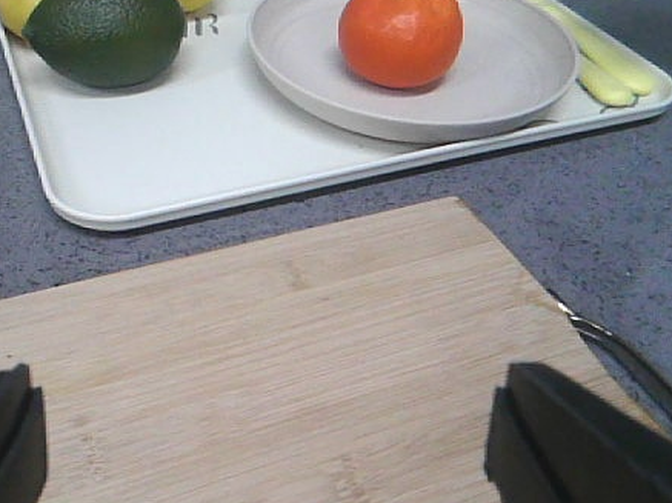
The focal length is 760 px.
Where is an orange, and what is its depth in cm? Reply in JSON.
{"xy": [402, 19], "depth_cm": 41.7}
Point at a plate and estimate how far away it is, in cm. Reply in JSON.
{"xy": [515, 65], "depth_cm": 48.9}
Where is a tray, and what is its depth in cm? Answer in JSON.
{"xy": [208, 140], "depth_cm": 40.7}
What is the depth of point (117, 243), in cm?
34.7
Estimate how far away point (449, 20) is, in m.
0.421
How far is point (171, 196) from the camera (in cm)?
36.9
